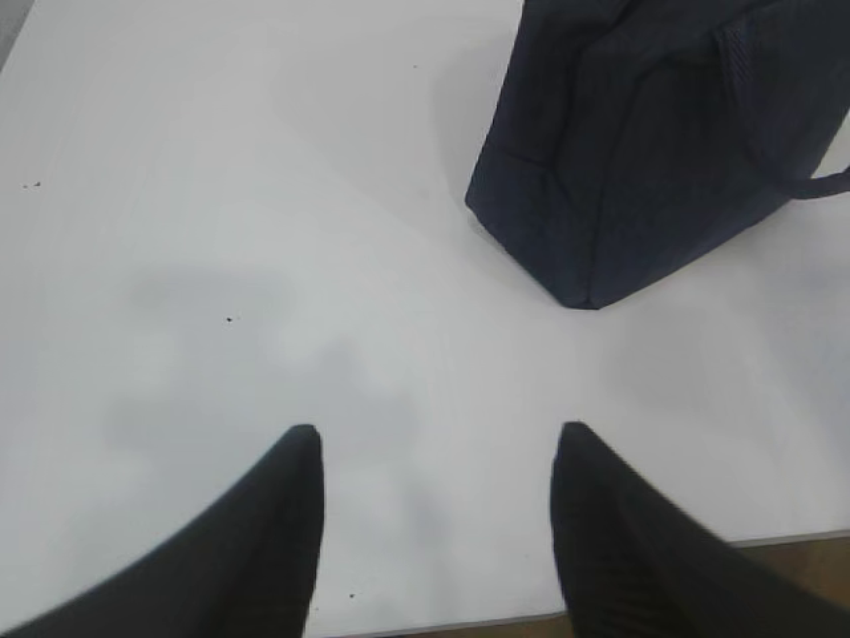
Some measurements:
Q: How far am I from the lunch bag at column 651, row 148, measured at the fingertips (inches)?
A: approx. 10.8 inches
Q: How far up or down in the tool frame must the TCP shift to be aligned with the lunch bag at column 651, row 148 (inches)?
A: 1.0 inches up
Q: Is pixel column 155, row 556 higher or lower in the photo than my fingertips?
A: lower
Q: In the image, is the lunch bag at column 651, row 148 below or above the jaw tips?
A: above
